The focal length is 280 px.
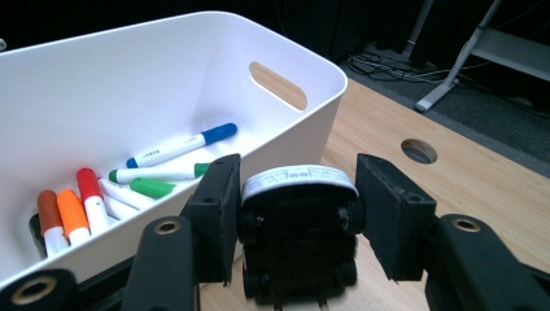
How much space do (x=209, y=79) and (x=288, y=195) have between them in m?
0.27

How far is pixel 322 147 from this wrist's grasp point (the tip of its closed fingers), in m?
0.13

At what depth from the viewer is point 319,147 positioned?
23.3cm

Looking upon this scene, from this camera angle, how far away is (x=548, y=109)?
1.68 meters

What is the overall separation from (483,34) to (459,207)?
1.70 meters

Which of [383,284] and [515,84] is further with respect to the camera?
[515,84]

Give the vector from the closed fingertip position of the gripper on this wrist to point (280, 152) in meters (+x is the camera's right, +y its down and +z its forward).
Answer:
(-0.005, -0.009, 0.067)

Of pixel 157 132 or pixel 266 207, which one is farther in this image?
pixel 157 132

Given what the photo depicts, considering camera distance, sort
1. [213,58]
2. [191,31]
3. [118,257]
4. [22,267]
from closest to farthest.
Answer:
1. [118,257]
2. [22,267]
3. [191,31]
4. [213,58]

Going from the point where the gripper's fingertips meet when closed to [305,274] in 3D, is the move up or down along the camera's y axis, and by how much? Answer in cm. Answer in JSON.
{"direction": "down", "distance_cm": 3.3}

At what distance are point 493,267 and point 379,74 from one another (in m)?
1.97

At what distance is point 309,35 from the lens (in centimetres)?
162.2

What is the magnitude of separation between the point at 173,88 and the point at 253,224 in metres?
0.26

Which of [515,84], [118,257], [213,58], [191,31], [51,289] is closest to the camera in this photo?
[51,289]

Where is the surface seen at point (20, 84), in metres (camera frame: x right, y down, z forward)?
(-0.190, -0.053, 0.209)

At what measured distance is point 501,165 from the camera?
1.258 ft

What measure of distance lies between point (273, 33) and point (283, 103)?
0.221ft

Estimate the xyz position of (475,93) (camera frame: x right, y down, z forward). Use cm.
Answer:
(126.7, -38.9, 176.4)

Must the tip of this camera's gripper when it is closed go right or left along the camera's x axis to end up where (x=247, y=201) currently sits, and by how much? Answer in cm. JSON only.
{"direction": "left", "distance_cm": 1.8}

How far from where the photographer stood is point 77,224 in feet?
0.75

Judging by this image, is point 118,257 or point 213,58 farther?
point 213,58

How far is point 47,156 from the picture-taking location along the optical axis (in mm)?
250

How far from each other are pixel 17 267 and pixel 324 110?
24.9cm

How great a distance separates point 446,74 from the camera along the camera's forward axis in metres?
1.82

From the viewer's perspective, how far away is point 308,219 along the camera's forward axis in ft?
0.30

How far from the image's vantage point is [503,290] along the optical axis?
0.05 meters

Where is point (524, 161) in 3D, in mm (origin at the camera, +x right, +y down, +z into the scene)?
(1221, 28, 1365)
